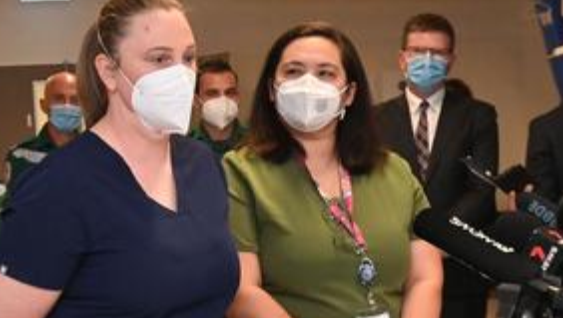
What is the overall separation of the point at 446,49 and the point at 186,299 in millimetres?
2113

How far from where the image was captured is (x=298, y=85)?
89.0 inches

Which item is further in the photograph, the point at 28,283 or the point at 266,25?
the point at 266,25

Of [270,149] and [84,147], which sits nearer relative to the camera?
[84,147]

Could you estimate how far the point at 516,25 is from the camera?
10142mm

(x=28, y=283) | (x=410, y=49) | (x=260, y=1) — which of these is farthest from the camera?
(x=260, y=1)

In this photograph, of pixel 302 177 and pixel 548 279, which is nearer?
pixel 548 279

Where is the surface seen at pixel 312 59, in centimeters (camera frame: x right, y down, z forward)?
(7, -22, 229)

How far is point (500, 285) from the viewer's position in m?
1.77

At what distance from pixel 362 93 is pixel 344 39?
0.13 metres

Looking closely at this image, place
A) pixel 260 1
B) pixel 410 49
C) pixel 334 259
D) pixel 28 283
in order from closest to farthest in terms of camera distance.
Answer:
pixel 28 283, pixel 334 259, pixel 410 49, pixel 260 1

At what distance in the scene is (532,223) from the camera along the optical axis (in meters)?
1.78

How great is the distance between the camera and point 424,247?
237 centimetres

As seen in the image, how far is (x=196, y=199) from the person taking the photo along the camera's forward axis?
1.84 m

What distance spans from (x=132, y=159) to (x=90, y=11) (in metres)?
7.74

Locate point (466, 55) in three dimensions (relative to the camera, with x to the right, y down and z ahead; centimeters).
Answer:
(177, -100, 1003)

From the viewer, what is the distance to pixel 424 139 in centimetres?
362

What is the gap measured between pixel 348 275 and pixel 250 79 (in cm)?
749

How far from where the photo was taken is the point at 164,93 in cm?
179

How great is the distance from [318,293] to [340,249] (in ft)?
0.34

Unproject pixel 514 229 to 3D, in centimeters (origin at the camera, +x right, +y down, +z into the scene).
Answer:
(41, 12, 181)

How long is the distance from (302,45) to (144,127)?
621 millimetres

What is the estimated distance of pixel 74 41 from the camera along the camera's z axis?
928 cm
